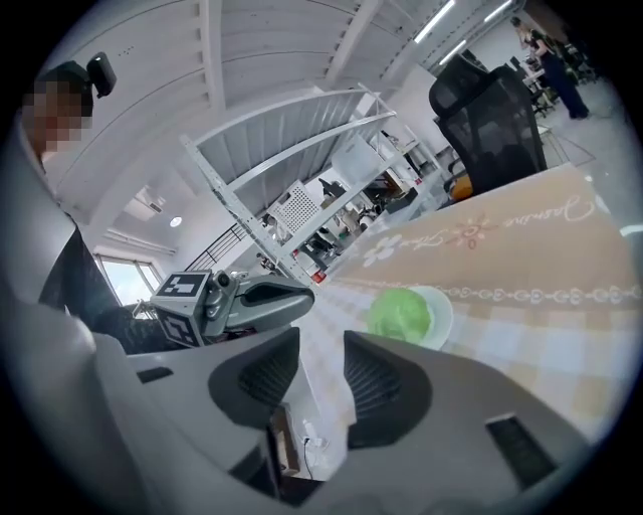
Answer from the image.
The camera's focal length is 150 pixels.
(1) What depth would a depth sensor at the camera report for the point at x=338, y=118?
Solution: 1.5m
(2) Report the point-to-point distance between the point at x=227, y=333 and the point at x=247, y=251.
Solution: 6.8m
(3) Tell me the distance between the point at x=235, y=247 and the point at x=334, y=207.
Solution: 6.4m
(4) How far into the scene is the point at x=381, y=190, counting from the camera?
Solution: 5.1m
(5) Who's closer to the camera, the point at x=334, y=207 or the point at x=235, y=247?
Solution: the point at x=334, y=207
(6) So how far away from us is the point at x=247, y=251 in this picture?
Solution: 6.2m
